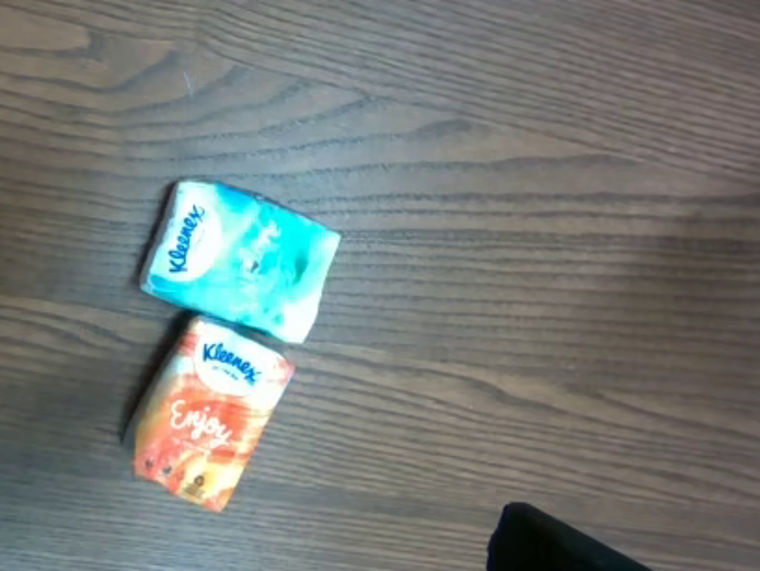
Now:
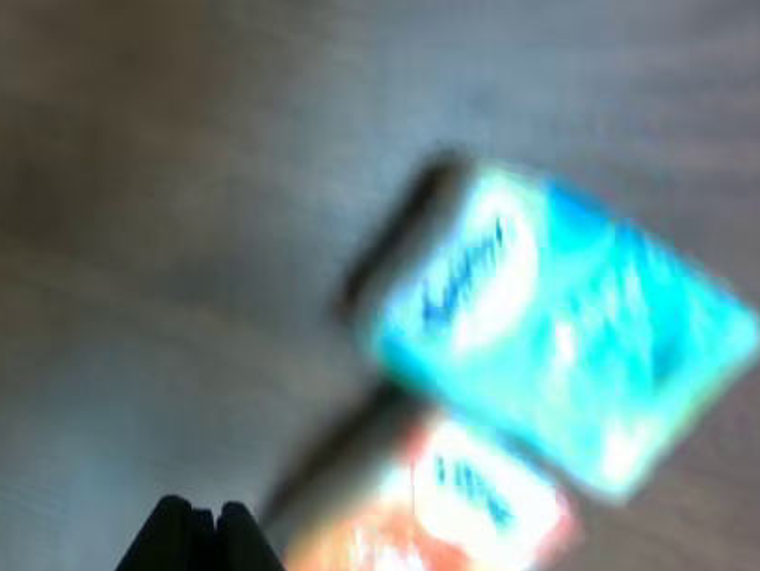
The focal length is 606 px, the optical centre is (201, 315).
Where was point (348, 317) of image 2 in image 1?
[144, 286]
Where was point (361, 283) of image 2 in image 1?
[143, 262]
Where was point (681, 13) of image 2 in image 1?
[269, 97]
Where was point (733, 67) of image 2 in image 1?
[303, 119]
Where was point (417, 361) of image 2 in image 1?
[175, 291]
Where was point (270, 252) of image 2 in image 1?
[89, 256]
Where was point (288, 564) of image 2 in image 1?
[139, 441]
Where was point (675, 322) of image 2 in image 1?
[298, 243]
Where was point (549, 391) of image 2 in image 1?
[248, 292]
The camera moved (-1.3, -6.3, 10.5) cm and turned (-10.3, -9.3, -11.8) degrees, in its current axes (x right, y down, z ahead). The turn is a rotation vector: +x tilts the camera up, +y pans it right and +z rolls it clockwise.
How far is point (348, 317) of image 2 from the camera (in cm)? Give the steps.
In image 1: (144, 286)
Lens distortion: small
With the camera's turn undone = (144, 286) rotated by (10.3, 9.3, 11.8) degrees = (261, 174)
Parallax in y = 174 - 317 = -143 px
Pixels from centre = 174 - 315 = -141 px
Depth = (focal length * move down - pixels from centre * move ahead) / parallax = (606 * (-6.3) - (-141) * 10.5) / (-143) = (-3817.8 - (-1480.5)) / (-143) = -2337.3 / (-143) = 16.3 cm
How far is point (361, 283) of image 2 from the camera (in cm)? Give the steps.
In image 1: (143, 262)
Lens distortion: small
With the camera's turn undone = (143, 262) rotated by (10.3, 9.3, 11.8) degrees = (265, 149)
Parallax in y = 149 - 283 = -134 px
Pixels from centre = 149 - 315 = -166 px
Depth = (focal length * move down - pixels from centre * move ahead) / parallax = (606 * (-6.3) - (-166) * 10.5) / (-134) = (-3817.8 - (-1743)) / (-134) = -2074.8 / (-134) = 15.5 cm
